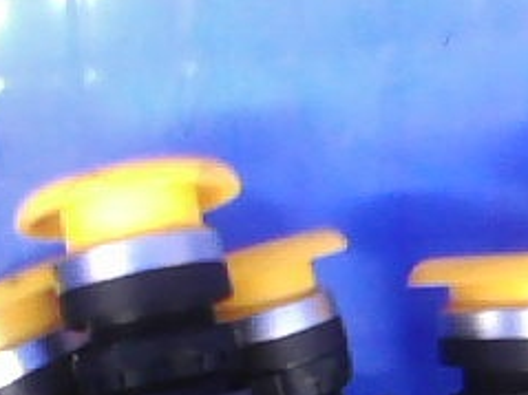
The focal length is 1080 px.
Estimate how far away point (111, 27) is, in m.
0.230
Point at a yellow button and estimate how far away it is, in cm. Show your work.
Pixel: (151, 195)
Opposite edges: (16, 223), (239, 179)
Span in pixels = sqrt((239 - 16)^2 + (223 - 179)^2) = 227 px
True span ≈ 3.7 cm
Depth = focal length * true span / span in pixels = 1080 * 3.7 / 227 = 17.6 cm
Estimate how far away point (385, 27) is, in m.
0.230
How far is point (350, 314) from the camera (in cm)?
22.7
